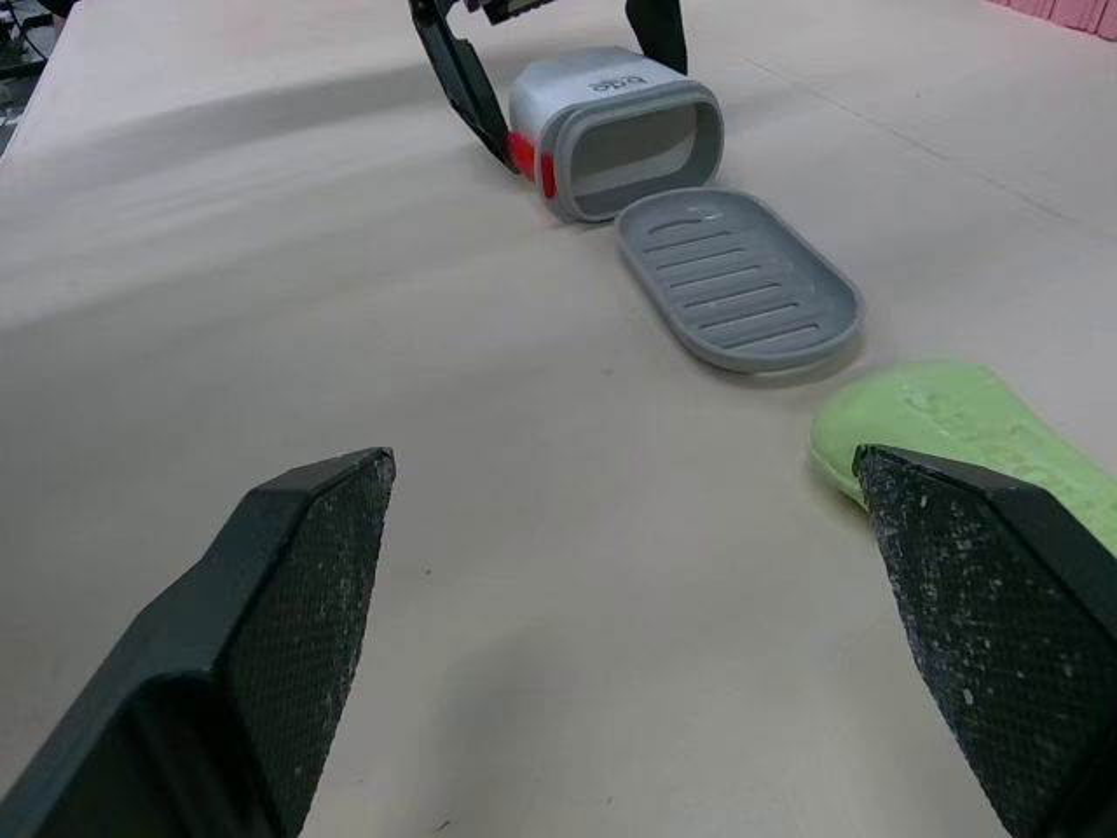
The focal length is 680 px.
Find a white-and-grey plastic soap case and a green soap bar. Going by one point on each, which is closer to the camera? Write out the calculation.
White-and-grey plastic soap case: pixel (615, 130), depth ≈ 24.1 cm
Green soap bar: pixel (939, 409), depth ≈ 14.5 cm
Compare the depths: 14.5 < 24.1
Closer to the camera: green soap bar
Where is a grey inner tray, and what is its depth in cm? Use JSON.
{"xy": [742, 288], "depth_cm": 21.4}
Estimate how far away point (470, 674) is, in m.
0.129
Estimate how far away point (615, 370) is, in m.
0.196
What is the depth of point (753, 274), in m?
0.218
